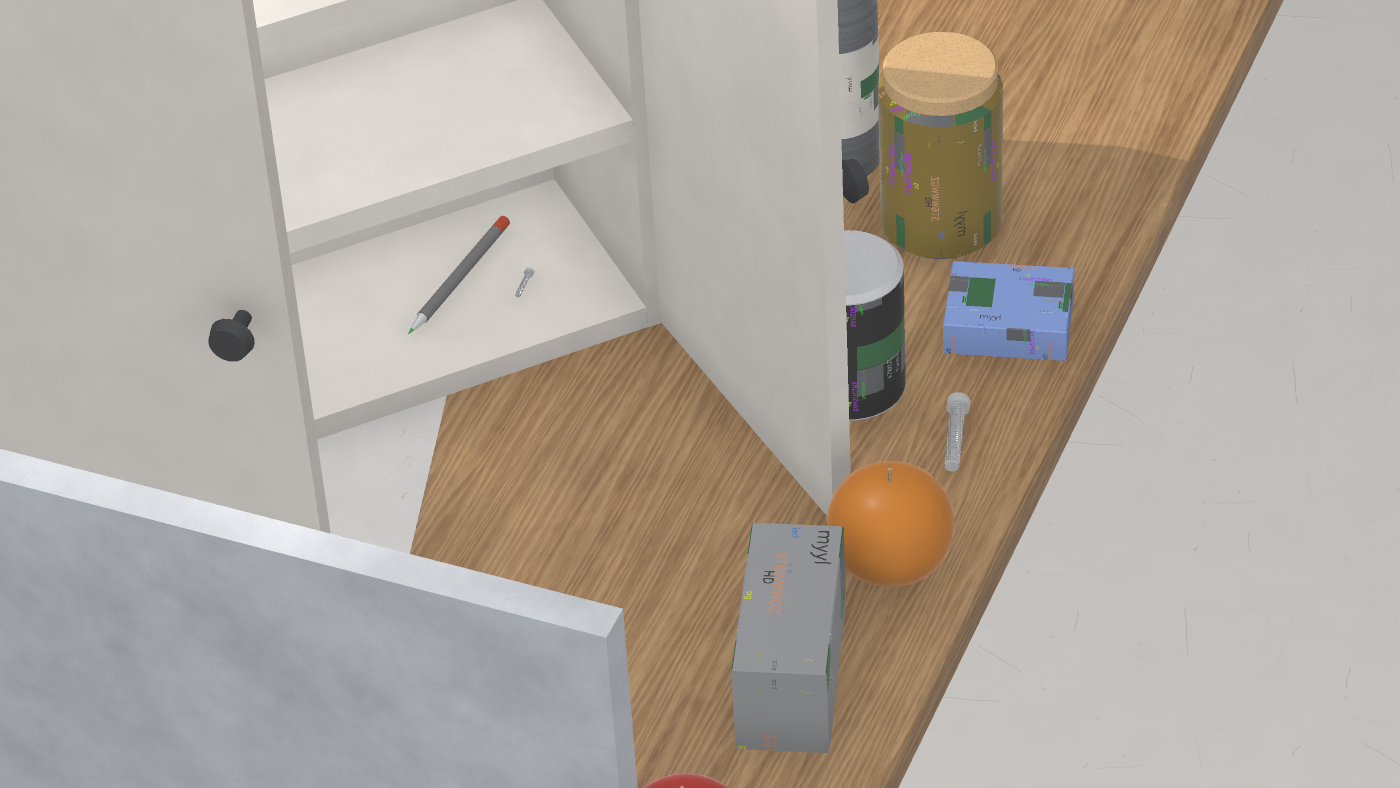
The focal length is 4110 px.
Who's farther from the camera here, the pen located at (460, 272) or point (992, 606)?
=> point (992, 606)
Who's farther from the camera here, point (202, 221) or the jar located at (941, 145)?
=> the jar located at (941, 145)
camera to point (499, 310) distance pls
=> around 2.80 metres
